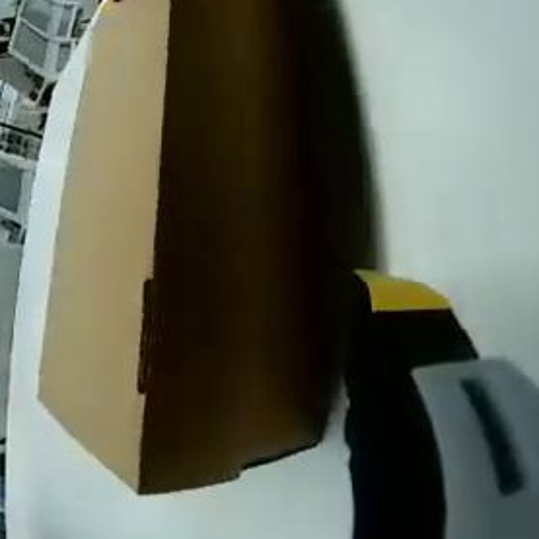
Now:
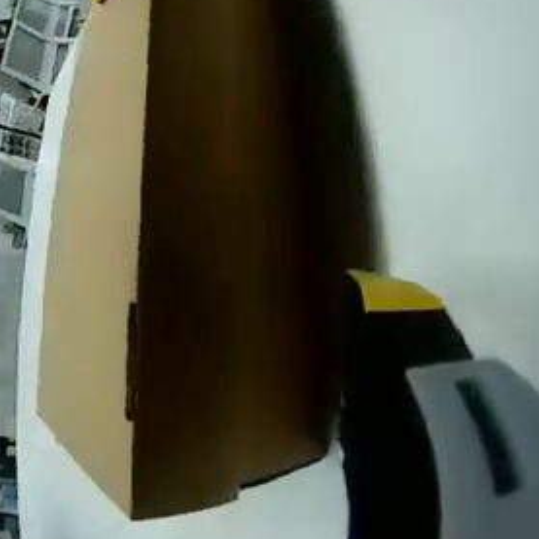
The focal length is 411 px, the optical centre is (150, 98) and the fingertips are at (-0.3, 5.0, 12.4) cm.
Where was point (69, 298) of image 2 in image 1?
[77, 280]
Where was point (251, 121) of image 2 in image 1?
[261, 115]
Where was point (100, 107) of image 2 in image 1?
[115, 102]
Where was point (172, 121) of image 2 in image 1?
[187, 117]
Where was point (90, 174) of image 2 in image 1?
[104, 165]
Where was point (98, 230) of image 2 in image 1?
[110, 211]
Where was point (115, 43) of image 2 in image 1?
[132, 41]
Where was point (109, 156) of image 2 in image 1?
[124, 141]
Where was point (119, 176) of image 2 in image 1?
[136, 166]
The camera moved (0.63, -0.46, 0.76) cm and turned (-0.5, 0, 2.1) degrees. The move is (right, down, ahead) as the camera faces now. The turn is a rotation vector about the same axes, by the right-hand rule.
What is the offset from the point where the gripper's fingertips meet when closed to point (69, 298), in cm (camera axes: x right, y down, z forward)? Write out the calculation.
In image 1: (77, 280)
Lens distortion: too large to triangulate
Depth by eye ≈ 18.4 cm
Right of the camera ≈ -4.1 cm
Down from the camera ≈ 9.9 cm
Offset = (right, down, depth) - fingertips = (-4.1, 9.9, 18.4) - (-0.3, 5.0, 12.4) = (-3.8, 4.9, 6.0) cm
Between the fingers? no
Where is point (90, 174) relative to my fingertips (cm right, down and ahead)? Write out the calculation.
In image 1: (104, 165)
Lens distortion: too large to triangulate
Depth by eye ≈ 20.2 cm
Right of the camera = (x - centre x) × depth / focal length = (90 - 150) × 20.2 / 411 = -2.9 cm
Down from the camera = (y - centre y) × depth / focal length = (174 - 98) × 20.2 / 411 = 3.7 cm
Offset = (right, down, depth) - fingertips = (-2.9, 3.7, 20.2) - (-0.3, 5.0, 12.4) = (-2.6, -1.3, 7.8) cm
Between the fingers? no
